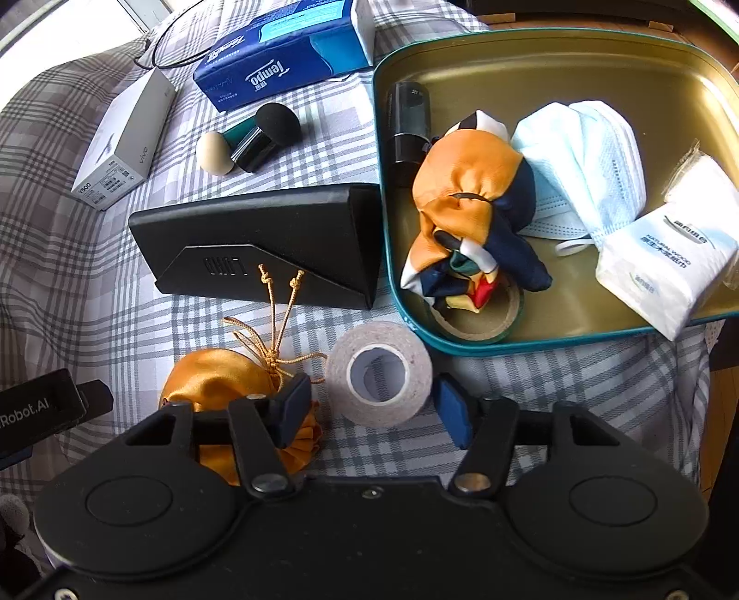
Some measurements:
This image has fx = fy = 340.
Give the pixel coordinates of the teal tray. (530, 346)
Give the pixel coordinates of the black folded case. (263, 240)
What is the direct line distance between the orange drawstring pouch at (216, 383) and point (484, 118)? 7.0 in
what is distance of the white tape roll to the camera 6.6 in
